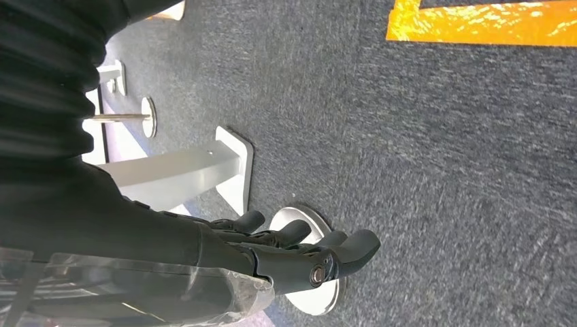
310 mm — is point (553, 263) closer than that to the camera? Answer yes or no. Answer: No.
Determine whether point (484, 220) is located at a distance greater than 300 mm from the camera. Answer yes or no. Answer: Yes.
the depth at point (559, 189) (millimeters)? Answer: 466 mm.
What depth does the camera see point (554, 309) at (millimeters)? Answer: 492 mm.
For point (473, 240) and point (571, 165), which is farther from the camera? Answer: Point (473, 240).
